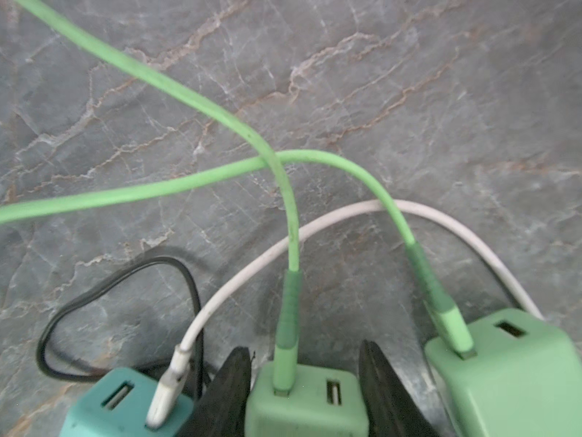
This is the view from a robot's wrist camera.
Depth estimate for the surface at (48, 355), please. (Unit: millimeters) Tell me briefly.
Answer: Somewhere near 122 millimeters.
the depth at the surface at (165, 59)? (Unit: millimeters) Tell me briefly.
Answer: 111 millimeters, roughly.
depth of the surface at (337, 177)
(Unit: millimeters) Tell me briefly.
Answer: Maybe 102 millimeters.
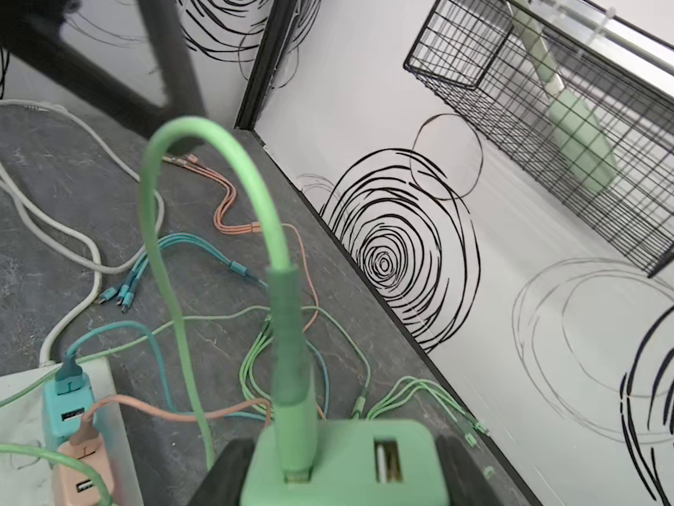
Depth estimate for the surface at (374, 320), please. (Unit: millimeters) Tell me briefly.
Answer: Somewhere near 576 millimeters.
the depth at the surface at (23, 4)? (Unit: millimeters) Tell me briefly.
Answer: 117 millimeters, roughly.
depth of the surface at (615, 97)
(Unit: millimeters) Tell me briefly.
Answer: Maybe 390 millimeters.
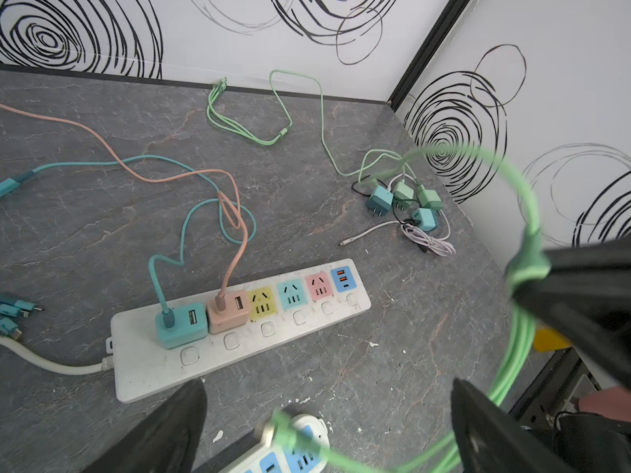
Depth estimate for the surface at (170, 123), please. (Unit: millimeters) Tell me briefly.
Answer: Somewhere near 450 millimeters.
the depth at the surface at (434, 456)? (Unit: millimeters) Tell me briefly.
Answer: 341 millimeters, roughly.
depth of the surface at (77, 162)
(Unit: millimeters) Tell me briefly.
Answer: Maybe 363 millimeters.
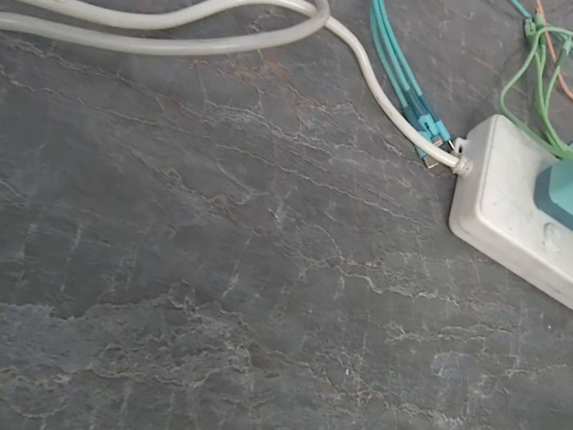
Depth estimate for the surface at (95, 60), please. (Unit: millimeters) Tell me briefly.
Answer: Somewhere near 234 millimeters.
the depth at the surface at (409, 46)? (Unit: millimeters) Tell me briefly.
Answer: 316 millimeters, roughly.
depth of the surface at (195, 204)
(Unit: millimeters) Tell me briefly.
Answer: Maybe 229 millimeters.
